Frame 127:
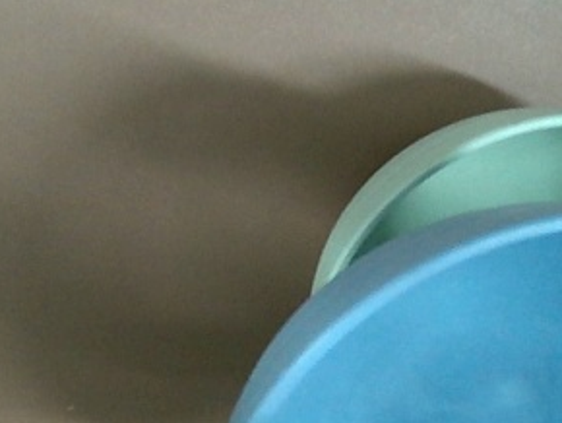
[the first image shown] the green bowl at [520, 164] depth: 22 cm
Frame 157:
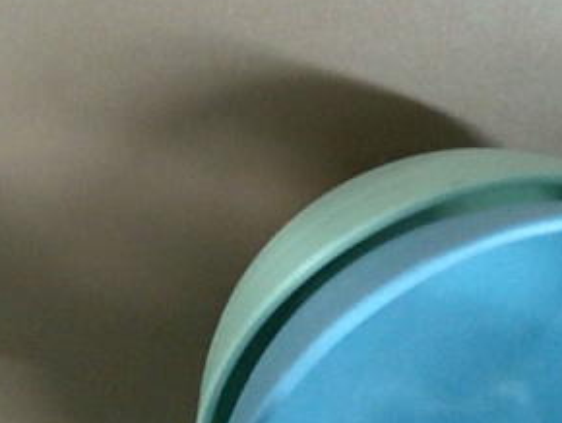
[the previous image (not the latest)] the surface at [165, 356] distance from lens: 26 cm
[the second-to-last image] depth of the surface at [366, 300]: 12 cm
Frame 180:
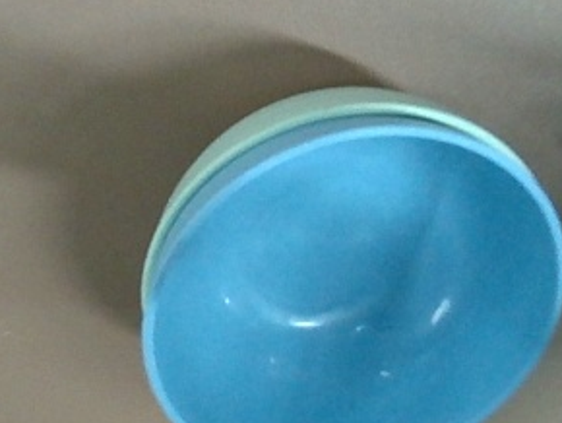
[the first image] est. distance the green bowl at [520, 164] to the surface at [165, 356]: 13 cm
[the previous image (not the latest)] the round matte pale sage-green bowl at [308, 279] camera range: 15 cm
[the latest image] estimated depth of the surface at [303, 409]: 28 cm
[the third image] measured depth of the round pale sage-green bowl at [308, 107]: 23 cm
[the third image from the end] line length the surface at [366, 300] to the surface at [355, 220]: 8 cm
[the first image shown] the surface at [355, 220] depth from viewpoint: 20 cm
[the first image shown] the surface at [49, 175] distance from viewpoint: 23 cm
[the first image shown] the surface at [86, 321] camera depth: 25 cm
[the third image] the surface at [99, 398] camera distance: 32 cm
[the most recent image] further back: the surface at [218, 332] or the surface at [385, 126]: The surface at [218, 332]
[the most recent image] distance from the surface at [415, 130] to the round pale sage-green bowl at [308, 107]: 4 cm
